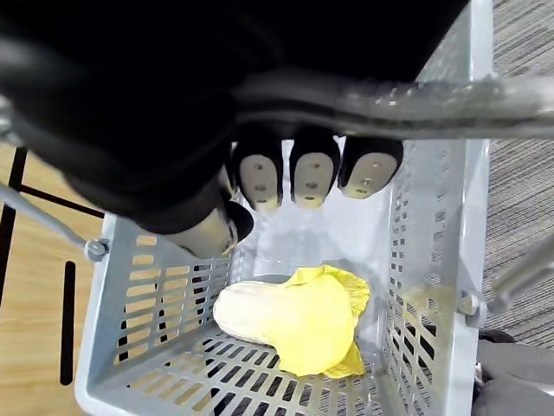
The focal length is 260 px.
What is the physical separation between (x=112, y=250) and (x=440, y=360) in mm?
239

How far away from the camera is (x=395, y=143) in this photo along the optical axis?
0.251ft

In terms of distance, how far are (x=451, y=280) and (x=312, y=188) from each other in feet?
0.293

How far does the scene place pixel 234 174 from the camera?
90 mm

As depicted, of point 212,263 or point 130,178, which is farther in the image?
point 212,263

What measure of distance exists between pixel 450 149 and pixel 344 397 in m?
0.211

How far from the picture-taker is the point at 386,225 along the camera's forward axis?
1.038ft

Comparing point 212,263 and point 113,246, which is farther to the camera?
point 212,263

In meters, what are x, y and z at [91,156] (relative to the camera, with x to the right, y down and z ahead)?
(-0.034, -0.012, 0.049)

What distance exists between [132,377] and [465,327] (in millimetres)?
250

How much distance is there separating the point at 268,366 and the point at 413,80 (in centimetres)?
27.2

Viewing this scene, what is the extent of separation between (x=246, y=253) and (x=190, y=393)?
0.592ft

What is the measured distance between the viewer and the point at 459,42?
14.1 cm

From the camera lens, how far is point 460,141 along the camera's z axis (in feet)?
0.426

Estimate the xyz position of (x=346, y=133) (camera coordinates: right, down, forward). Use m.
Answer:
(0.021, -0.023, 0.072)

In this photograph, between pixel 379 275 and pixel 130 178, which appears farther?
pixel 379 275

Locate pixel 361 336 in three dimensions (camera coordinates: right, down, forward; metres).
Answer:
(0.108, 0.140, 0.310)

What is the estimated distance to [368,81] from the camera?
0.061 metres

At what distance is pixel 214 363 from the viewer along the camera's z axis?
25.6cm

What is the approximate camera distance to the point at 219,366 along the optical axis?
0.259 metres

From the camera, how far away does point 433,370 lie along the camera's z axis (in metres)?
0.140

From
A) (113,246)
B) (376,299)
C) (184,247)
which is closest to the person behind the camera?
(184,247)

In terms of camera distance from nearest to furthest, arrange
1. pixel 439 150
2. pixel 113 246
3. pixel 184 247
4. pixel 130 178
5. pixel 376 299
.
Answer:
pixel 130 178
pixel 184 247
pixel 439 150
pixel 113 246
pixel 376 299
